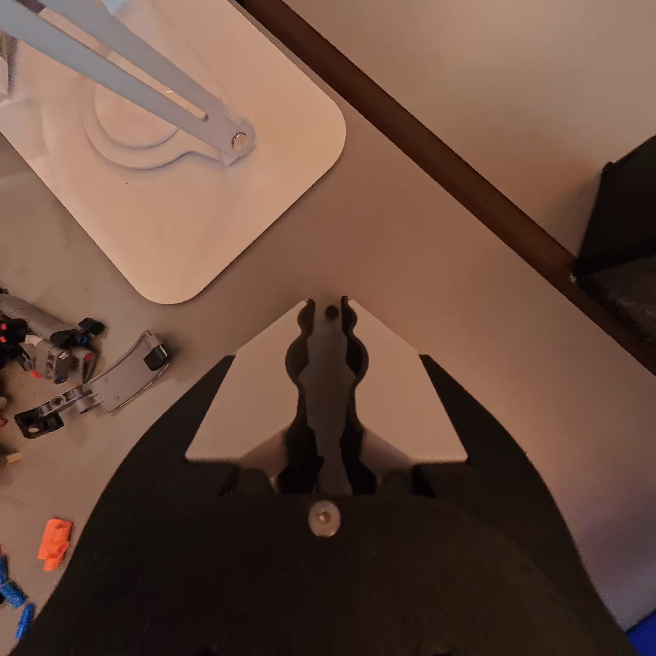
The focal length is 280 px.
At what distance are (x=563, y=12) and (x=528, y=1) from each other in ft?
0.071

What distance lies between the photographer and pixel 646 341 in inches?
5.62

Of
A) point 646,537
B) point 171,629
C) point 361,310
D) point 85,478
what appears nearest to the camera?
point 171,629

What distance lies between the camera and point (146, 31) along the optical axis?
182 millimetres

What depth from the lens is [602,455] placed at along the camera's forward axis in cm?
14.7

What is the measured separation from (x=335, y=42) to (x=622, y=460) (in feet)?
0.970

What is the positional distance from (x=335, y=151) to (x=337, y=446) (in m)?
0.176

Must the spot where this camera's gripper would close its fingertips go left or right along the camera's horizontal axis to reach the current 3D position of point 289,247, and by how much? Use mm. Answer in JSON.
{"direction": "left", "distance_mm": 24}

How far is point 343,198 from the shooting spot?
16.9 cm

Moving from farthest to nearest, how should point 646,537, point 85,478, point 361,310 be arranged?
1. point 85,478
2. point 646,537
3. point 361,310

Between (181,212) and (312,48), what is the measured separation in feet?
0.442

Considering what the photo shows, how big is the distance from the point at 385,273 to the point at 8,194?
0.857ft

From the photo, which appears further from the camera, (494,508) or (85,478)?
(85,478)

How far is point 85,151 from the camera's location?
18.2 cm

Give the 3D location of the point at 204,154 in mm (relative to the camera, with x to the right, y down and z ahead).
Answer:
(-77, -108, 172)

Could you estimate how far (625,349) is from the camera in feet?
0.490

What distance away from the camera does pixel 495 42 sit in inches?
6.54

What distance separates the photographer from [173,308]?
17.4 cm

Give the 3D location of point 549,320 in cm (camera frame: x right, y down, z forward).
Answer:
(12.4, -0.4, 15.4)

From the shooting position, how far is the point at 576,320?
0.500ft

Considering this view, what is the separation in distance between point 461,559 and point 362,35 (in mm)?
258

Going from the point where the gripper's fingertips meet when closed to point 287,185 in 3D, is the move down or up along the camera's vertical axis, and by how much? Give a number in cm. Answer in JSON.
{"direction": "up", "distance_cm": 7.3}

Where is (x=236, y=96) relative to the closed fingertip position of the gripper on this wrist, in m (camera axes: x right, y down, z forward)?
(-0.059, -0.132, 0.022)

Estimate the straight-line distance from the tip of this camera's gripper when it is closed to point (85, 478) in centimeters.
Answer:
18.7

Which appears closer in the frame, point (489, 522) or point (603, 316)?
point (489, 522)

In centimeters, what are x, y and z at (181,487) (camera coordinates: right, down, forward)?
(-3.0, 3.3, 5.7)
